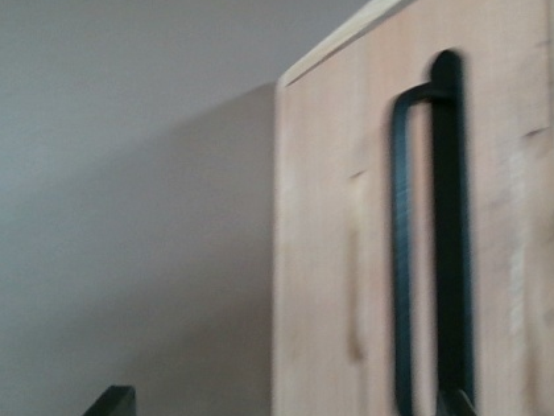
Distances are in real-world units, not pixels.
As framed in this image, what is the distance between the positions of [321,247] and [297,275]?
49 millimetres

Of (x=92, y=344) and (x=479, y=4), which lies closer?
(x=479, y=4)

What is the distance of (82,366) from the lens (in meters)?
0.389

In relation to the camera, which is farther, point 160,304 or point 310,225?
point 160,304

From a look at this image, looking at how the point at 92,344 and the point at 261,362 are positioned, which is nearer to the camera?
the point at 92,344

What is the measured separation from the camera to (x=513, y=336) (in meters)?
0.178

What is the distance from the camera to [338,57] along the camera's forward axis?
1.114ft

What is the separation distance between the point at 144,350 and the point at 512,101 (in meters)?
0.328

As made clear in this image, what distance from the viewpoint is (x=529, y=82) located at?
175mm

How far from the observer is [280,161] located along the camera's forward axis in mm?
449

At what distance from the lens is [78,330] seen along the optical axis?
39.1cm

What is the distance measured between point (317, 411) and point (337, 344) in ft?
0.189

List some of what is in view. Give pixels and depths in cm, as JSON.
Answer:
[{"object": "handle", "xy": [441, 239], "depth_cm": 20.9}, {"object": "drawer", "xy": [330, 279], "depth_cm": 34.5}]

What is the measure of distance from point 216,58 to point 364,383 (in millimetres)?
297

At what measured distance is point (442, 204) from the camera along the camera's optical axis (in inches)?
8.28

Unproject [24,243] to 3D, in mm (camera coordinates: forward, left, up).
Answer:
(386, 182, -26)

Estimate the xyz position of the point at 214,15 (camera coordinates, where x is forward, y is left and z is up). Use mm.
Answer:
(450, 54, 168)

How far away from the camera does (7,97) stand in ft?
1.284
